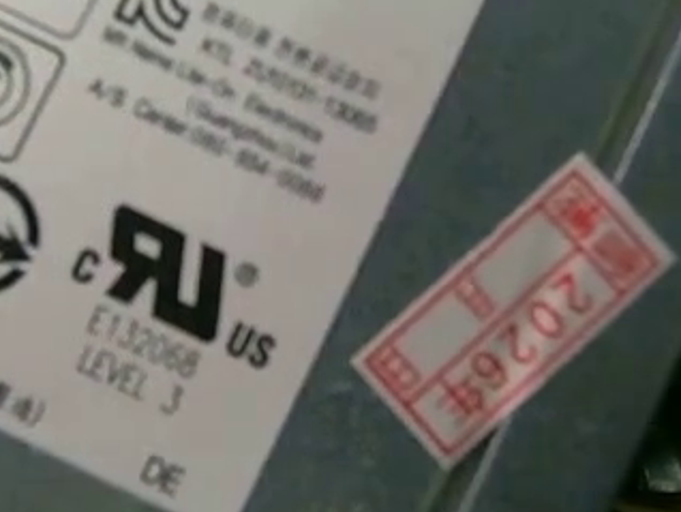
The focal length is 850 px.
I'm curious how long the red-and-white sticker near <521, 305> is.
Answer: 1.5 cm
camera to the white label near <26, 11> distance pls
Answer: 4.1 cm
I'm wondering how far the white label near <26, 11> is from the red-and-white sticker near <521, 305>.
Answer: 2.8 cm
